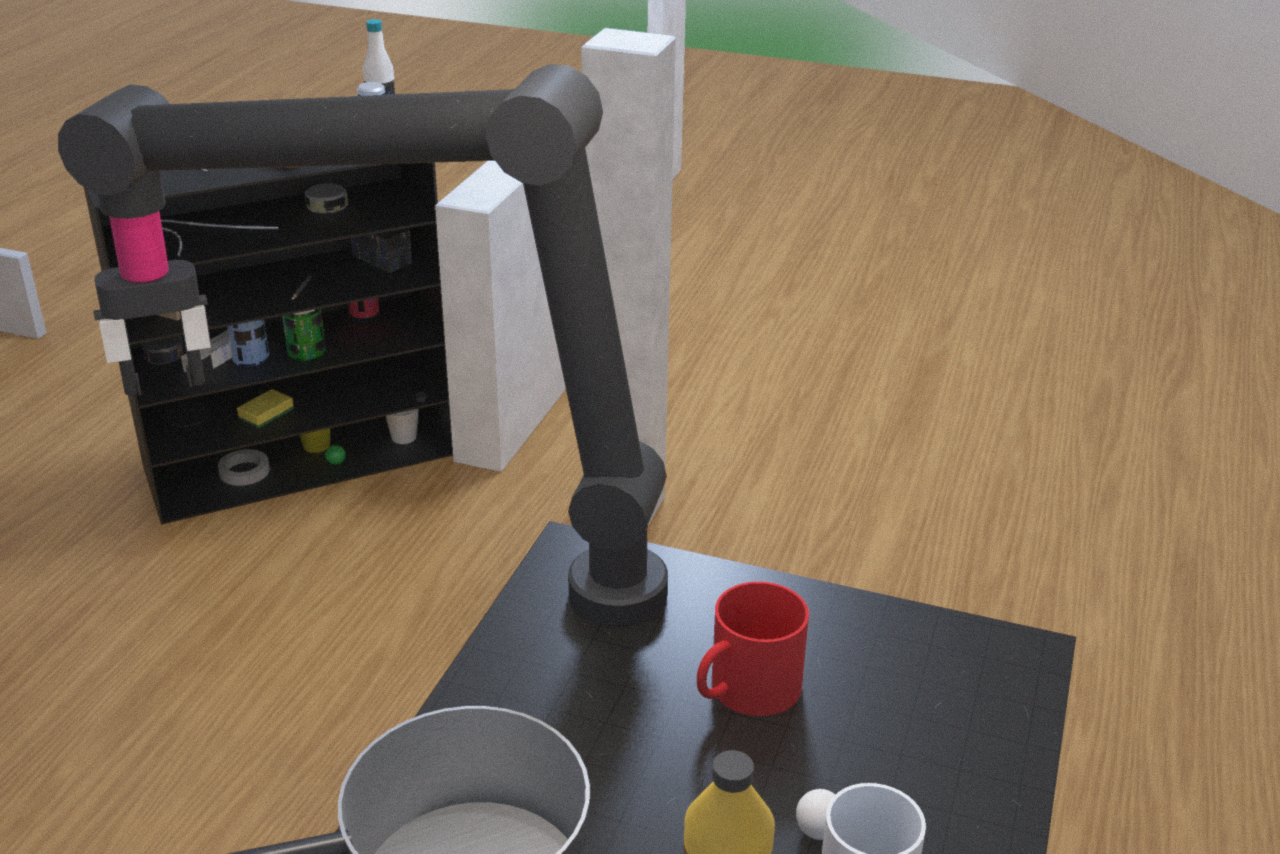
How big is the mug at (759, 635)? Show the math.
Actual span ≈ 12.9 cm
Endpoints: (741, 712), (773, 583)
Span in pixels = √((773 - 741)² + (712 - 583)²) = 133 px
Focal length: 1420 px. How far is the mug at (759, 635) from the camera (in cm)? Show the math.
Depth = focal length × actual span / span in pixels = 1420 × 12.9 / 133 = 137.7 cm
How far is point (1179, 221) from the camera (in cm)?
437.2
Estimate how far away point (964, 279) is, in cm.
401.7
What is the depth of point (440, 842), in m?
1.235
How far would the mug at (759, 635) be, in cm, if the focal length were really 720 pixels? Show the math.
Depth = focal length × actual span / span in pixels = 720 × 12.9 / 133 = 69.8 cm
